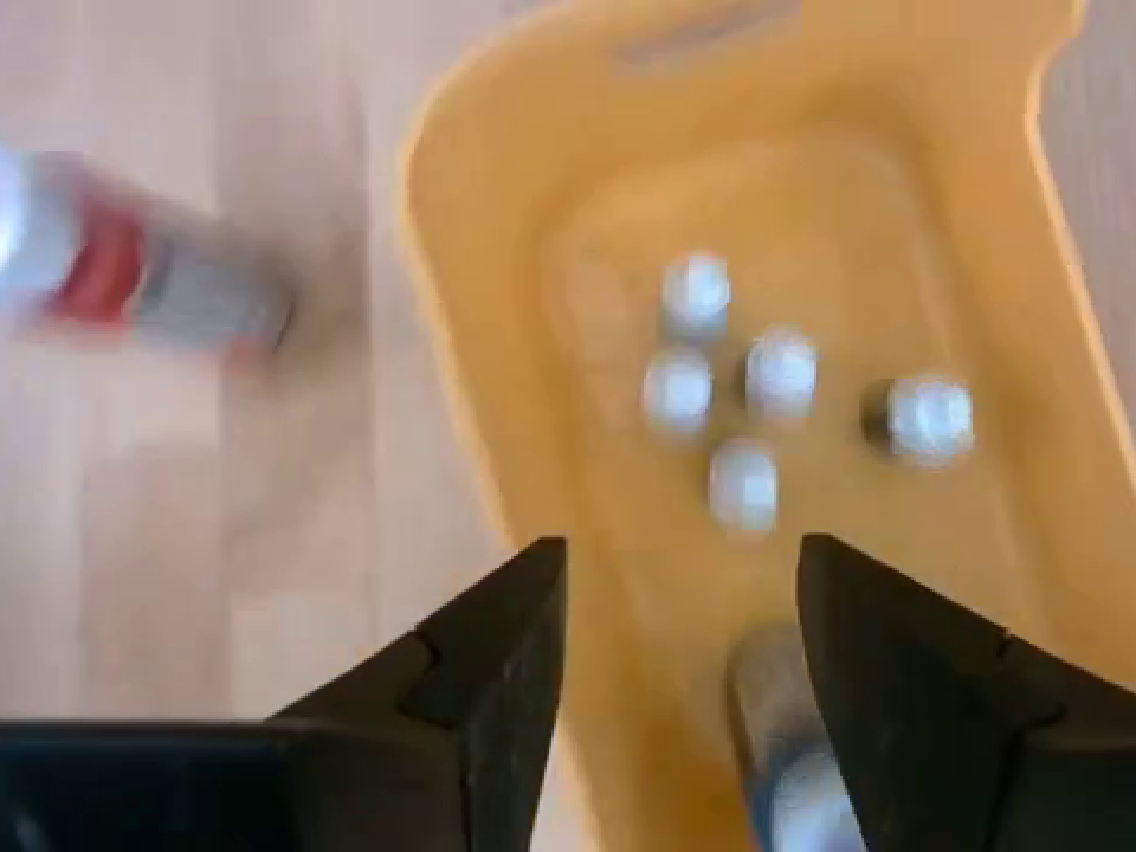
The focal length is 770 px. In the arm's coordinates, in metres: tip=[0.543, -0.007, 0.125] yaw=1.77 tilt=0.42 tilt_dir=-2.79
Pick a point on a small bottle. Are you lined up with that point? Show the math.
Small bottle: pixel (27, 244)
Where the gripper would land: (684, 525)
Gap right in the picture: about -0.125 m
Gap up in the picture: about 0.058 m
Picture right, in the arm's axes = (cos(yaw), sin(yaw)) = (cos(1.77), sin(1.77)) = (-0.198, 0.980)
Picture up, in the arm's axes = (-sin(yaw), cos(yaw)) = (-0.980, -0.198)
Move = gap right * picture right + gap up * picture up = -0.125 * (-0.198, 0.980) + 0.058 * (-0.980, -0.198) = (-0.032, -0.134) m
New position = tip + move = (0.543, -0.007) + (-0.032, -0.134) = (0.511, -0.141) m
Distance to move = sqrt((-0.032)^2 + (-0.134)^2) = 0.138 m
Lined up (within 0.02 m)? 0.138 >= 0.02, so no
